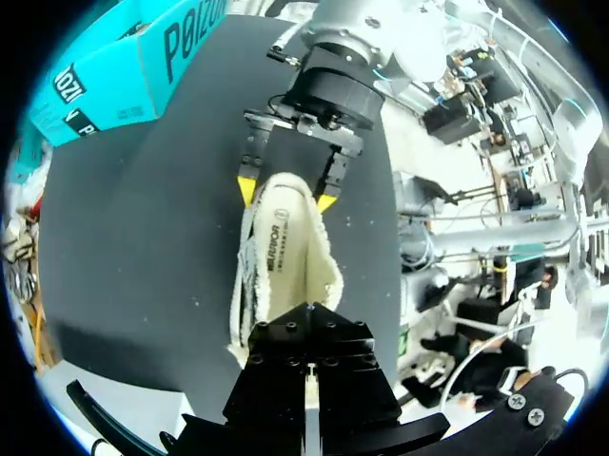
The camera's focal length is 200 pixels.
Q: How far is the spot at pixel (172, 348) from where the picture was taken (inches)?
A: 7.0in
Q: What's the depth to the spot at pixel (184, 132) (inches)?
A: 8.2in
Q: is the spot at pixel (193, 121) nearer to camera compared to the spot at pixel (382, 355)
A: yes
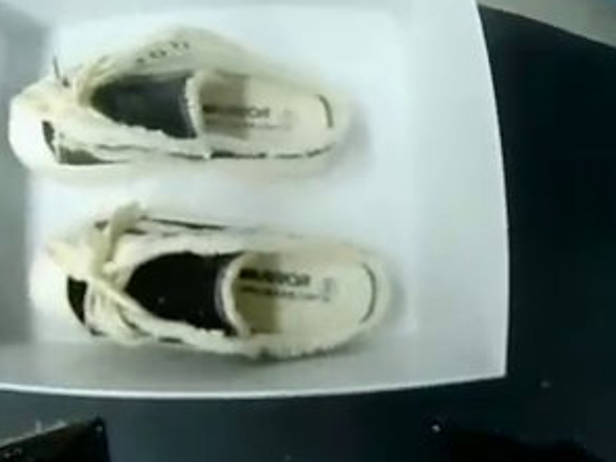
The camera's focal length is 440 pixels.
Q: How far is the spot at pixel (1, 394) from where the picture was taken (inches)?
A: 12.3in
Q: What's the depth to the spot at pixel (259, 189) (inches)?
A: 13.6in
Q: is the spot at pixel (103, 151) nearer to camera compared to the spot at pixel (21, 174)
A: yes
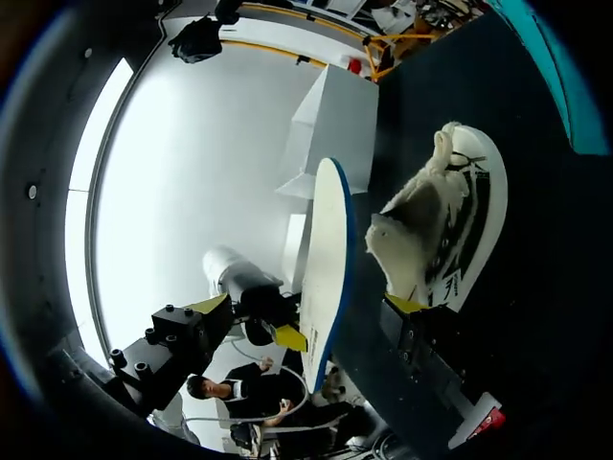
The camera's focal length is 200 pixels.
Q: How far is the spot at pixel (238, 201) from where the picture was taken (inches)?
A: 57.2in
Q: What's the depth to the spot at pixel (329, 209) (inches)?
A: 6.2in
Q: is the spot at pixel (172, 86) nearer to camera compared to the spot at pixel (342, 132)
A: no
